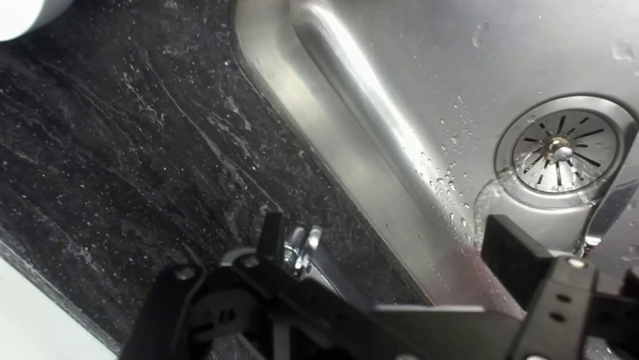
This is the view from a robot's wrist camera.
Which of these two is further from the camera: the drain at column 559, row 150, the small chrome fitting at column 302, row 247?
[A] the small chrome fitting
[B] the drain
B

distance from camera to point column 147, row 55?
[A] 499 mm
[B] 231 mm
B

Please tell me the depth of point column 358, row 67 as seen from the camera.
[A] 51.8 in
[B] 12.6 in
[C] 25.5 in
B

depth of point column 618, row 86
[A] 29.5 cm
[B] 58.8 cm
A

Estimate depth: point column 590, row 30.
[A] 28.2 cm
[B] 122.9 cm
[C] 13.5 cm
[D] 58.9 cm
A

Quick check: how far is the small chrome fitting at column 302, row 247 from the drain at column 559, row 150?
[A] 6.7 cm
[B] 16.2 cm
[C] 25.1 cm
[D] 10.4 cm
C

